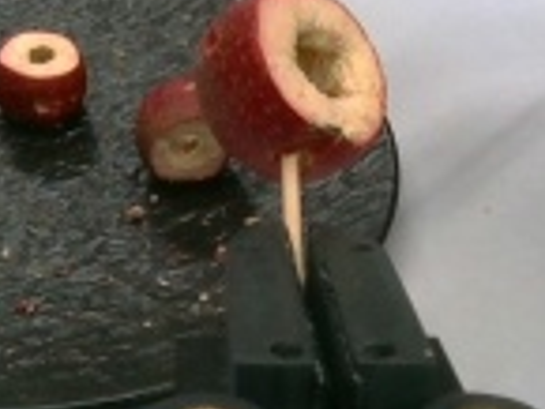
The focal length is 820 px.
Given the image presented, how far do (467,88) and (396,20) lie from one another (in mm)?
55

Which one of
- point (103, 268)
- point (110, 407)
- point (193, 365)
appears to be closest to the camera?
point (193, 365)

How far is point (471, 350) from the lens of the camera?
0.220m

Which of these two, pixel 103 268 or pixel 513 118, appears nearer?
pixel 103 268

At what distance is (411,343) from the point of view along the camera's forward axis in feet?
0.267

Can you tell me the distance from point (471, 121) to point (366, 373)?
242 mm

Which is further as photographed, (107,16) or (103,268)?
(107,16)

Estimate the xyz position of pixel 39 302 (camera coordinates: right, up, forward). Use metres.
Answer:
(-0.059, -0.025, 0.202)

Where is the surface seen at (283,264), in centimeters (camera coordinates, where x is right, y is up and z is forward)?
(0.1, -0.7, 10.1)

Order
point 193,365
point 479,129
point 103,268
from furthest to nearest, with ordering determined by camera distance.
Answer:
point 479,129 > point 103,268 > point 193,365

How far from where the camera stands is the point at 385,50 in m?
0.342

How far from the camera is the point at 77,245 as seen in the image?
0.220 meters

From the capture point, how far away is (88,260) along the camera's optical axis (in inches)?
8.51

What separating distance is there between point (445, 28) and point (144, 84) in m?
0.146

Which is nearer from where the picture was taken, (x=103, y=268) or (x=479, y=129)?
(x=103, y=268)

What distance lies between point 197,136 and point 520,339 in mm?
106

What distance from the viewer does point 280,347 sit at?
3.23 inches

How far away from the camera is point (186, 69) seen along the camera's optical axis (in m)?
0.290

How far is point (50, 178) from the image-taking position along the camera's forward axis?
9.55 inches

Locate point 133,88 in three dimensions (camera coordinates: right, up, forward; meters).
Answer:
(-0.048, 0.040, 0.282)

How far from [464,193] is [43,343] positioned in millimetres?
149

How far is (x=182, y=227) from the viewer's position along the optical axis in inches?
9.07

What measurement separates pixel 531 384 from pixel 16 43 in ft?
0.606
